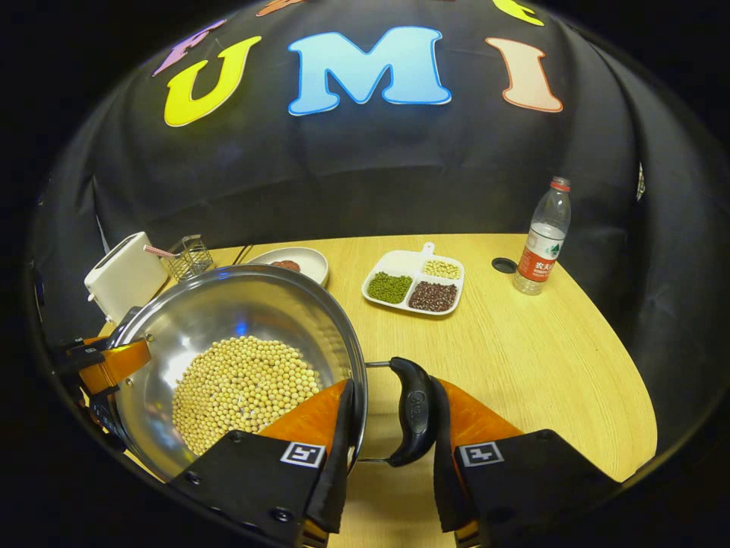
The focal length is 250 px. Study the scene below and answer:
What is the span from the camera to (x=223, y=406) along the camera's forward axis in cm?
15.9

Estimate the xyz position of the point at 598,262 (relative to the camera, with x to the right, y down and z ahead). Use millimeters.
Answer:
(741, -48, 510)

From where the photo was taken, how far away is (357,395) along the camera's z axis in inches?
4.63

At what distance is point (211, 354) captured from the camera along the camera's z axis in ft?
0.68

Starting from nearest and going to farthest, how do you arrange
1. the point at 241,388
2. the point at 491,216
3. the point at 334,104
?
the point at 241,388, the point at 334,104, the point at 491,216

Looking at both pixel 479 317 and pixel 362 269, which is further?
pixel 362 269

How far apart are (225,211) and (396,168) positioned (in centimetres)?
48.8

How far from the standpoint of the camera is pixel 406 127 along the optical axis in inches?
17.18

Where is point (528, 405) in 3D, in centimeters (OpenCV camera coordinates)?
(18.3, 17.3, 19.5)

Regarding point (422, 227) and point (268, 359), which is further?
point (422, 227)

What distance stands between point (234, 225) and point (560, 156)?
2.993 feet

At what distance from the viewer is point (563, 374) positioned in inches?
8.38

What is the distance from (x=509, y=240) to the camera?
0.52 meters

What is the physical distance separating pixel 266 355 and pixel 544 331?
0.37 meters

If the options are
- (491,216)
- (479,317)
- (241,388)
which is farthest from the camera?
(491,216)

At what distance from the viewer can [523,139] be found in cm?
40.1

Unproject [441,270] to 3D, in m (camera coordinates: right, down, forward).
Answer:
(0.138, -0.007, 0.424)

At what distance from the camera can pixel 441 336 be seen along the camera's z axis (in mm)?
315

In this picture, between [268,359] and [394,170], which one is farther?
[394,170]

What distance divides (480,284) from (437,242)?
18.0 centimetres

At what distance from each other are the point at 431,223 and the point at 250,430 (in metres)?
0.58

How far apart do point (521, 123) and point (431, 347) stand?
584mm

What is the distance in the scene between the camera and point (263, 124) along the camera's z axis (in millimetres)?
439
